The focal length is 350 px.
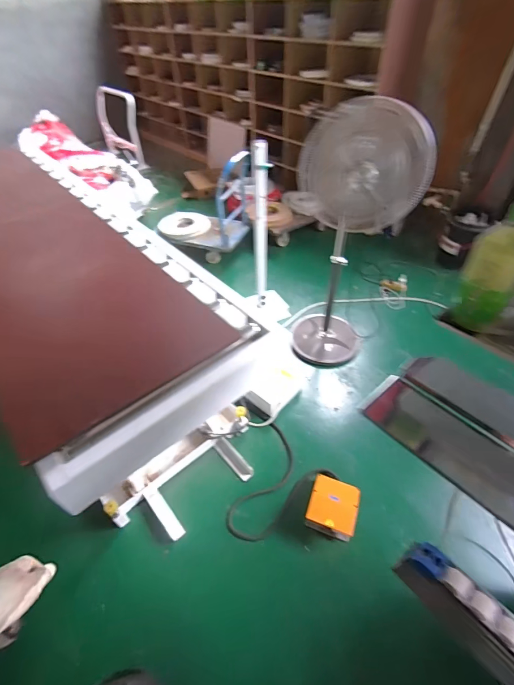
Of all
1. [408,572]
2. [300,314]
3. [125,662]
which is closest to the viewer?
[408,572]

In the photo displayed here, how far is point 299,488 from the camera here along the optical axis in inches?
59.87

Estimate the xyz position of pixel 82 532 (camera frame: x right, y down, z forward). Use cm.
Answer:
(-68.7, 75.1, 136.1)

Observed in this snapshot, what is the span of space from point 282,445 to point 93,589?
0.908 m

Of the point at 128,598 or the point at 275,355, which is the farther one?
the point at 275,355

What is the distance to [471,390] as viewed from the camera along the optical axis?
72.2cm

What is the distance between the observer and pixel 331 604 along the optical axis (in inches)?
50.50

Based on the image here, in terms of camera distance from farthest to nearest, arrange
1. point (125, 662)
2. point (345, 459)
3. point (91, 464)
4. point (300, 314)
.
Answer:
1. point (300, 314)
2. point (345, 459)
3. point (125, 662)
4. point (91, 464)

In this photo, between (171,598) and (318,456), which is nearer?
(171,598)

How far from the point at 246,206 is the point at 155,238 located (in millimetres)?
1411

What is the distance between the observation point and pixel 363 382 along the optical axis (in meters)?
1.953

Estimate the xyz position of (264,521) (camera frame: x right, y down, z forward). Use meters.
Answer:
(0.031, 0.737, 1.419)

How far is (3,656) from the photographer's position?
1098mm

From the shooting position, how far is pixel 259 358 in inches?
72.42

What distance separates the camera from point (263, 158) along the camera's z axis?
1.678 meters

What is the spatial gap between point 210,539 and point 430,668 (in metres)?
0.872

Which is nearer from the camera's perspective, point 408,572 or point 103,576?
point 408,572

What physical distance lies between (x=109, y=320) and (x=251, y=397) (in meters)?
0.866

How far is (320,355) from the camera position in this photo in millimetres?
2036

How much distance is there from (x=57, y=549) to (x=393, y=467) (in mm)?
1392

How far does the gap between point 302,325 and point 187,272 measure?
121.0 centimetres

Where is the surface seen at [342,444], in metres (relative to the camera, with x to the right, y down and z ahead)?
(0.407, 0.483, 1.639)

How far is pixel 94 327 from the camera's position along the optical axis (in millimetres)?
1019
